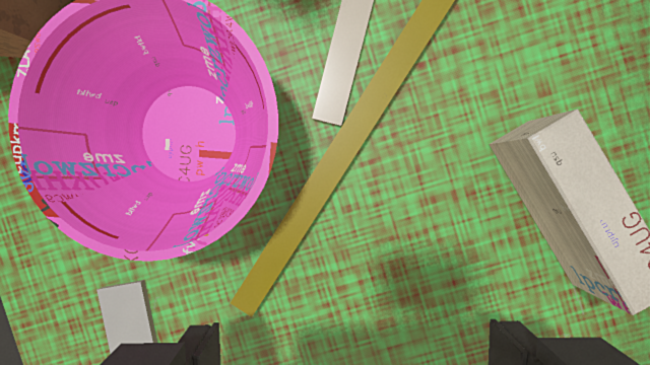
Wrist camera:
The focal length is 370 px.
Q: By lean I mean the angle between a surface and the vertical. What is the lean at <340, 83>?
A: Around 90 degrees.
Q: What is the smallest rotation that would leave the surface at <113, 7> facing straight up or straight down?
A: Around 65 degrees.
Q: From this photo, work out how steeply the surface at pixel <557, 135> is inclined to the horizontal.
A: Around 0 degrees.
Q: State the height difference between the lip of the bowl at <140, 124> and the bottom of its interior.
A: Around 38 millimetres.
